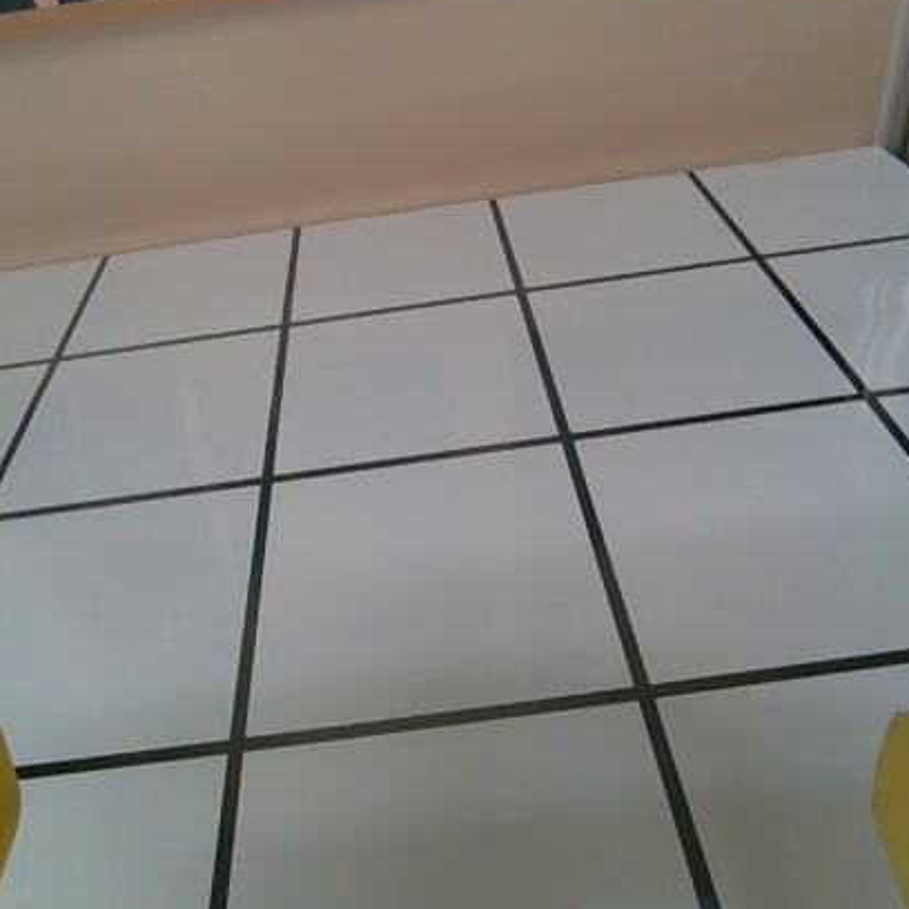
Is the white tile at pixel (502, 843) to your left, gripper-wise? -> Nope.
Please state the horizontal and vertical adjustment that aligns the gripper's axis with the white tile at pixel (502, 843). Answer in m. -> 0.01 to the right / 0.09 down
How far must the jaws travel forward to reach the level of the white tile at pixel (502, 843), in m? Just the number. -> 0.06
